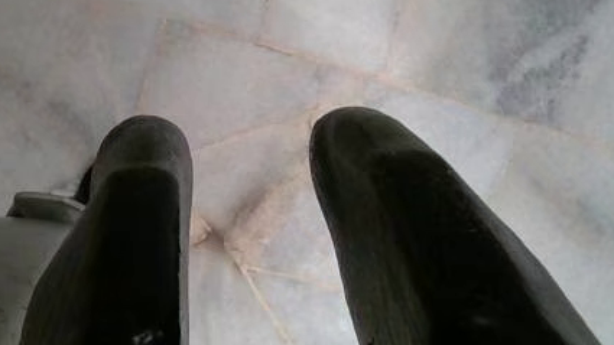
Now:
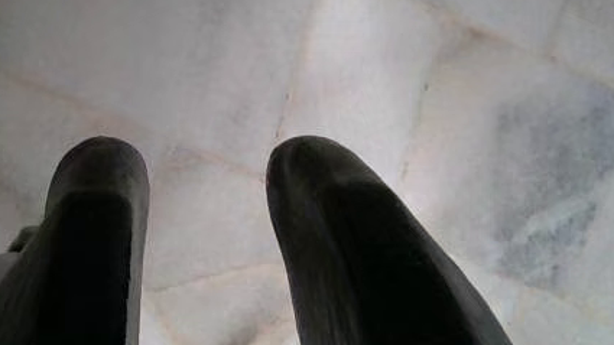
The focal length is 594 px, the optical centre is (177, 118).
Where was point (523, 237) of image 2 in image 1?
[518, 75]
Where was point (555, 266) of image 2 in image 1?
[551, 100]
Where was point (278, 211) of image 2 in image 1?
on the gripper
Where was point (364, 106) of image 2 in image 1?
out of view
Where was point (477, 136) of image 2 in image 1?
out of view
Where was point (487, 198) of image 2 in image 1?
[480, 41]
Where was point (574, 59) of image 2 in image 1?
out of view
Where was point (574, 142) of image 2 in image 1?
out of view
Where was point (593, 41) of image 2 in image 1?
out of view
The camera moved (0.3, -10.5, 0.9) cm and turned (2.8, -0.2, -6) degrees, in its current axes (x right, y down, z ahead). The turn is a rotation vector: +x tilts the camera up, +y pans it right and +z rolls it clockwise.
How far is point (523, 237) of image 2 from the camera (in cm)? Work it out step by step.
Match in image 1: (518, 75)
Lens distortion: small
Without the rotation = (518, 75) rotated by (-2.8, 0.2, 6) degrees = (522, 140)
Shift in y = 140 - 237 = -97 px
Pixels from centre = 140 - 118 = 22 px
Depth = (focal length * move down - pixels from centre * move ahead) / shift = (594 * (-10.5) - 22 * 0.9) / (-97) = (-6237 - 19.8) / (-97) = -6256.8 / (-97) = 64.5 cm
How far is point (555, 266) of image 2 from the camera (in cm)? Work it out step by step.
Match in image 1: (551, 100)
Lens distortion: small
Without the rotation = (551, 100) rotated by (-2.8, 0.2, 6) degrees = (553, 168)
Shift in y = 168 - 266 = -98 px
Pixels from centre = 168 - 118 = 50 px
Depth = (focal length * move down - pixels from centre * move ahead) / shift = (594 * (-10.5) - 50 * 0.9) / (-98) = (-6237 - 45) / (-98) = -6282 / (-98) = 64.1 cm
